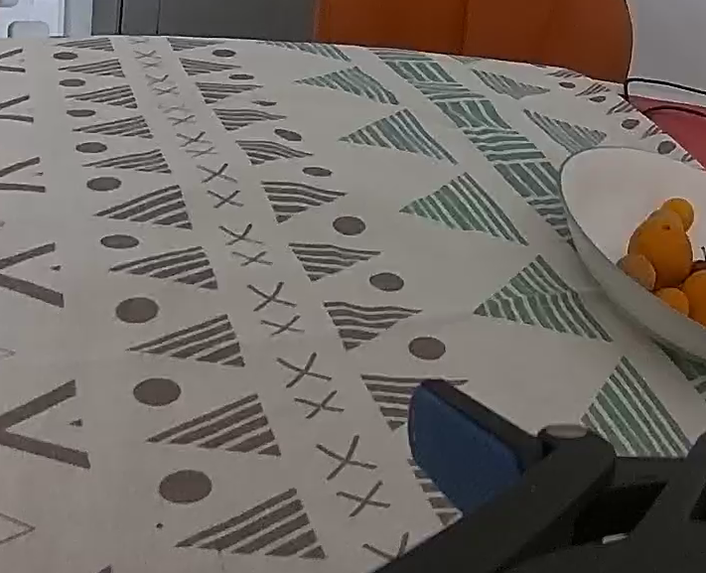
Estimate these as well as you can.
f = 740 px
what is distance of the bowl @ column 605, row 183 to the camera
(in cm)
~46.2 cm

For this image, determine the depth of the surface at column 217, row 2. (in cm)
~170.5 cm

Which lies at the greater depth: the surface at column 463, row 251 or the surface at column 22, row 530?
the surface at column 463, row 251

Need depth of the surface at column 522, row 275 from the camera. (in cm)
~40.0 cm

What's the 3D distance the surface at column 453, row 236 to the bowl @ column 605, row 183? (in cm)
~12.7 cm

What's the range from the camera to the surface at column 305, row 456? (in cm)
~27.5 cm

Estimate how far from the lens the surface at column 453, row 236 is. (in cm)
~41.3 cm

